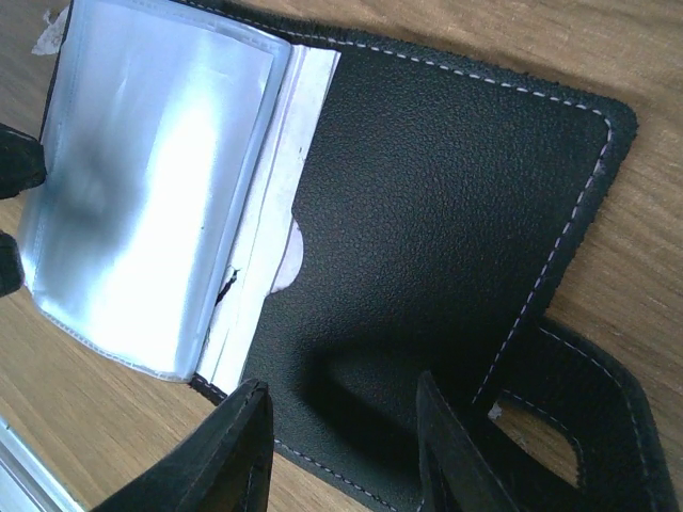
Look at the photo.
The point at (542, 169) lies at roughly 8.1 cm from the camera.
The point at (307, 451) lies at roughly 11.0 cm from the camera.
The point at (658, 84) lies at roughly 7.7 cm from the camera.
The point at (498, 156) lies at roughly 8.3 cm from the camera.
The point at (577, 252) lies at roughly 8.5 cm from the camera.
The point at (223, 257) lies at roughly 11.1 cm from the camera.
